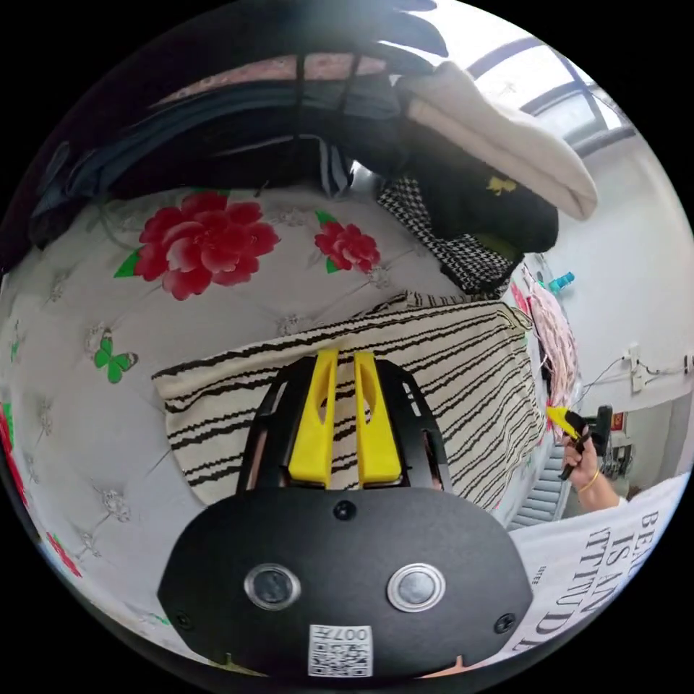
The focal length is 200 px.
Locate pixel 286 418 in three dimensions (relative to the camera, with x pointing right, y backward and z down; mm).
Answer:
(-25, -78, 26)

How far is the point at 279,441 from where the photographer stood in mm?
69

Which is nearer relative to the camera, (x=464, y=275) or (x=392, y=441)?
(x=392, y=441)

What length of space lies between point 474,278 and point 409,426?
33.0 cm

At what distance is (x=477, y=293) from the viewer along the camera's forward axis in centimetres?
29.8

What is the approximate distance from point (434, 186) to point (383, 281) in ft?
0.47

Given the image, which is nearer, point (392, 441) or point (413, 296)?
point (392, 441)

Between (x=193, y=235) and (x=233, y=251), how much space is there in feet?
0.16

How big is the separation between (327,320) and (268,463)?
0.449 feet

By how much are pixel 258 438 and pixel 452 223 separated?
30.7 cm

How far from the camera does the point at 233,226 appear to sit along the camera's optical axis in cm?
15.8

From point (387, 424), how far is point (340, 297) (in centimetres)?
14.3

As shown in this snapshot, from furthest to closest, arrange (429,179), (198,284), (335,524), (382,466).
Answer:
(429,179) > (198,284) > (382,466) > (335,524)

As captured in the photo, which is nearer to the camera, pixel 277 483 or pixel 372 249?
pixel 277 483

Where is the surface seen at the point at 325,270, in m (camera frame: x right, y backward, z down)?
(-0.023, -0.192, -0.082)

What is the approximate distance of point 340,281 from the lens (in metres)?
0.20

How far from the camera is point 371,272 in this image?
8.55 inches

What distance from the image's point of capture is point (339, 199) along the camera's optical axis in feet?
0.74

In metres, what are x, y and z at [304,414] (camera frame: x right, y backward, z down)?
(-0.018, -0.080, 0.025)

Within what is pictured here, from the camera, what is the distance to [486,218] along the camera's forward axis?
20.8 cm

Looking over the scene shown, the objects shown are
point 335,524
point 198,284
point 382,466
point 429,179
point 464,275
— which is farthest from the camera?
point 464,275

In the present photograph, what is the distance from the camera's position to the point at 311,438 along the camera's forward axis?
71 mm

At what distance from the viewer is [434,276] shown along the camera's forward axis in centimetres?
27.1
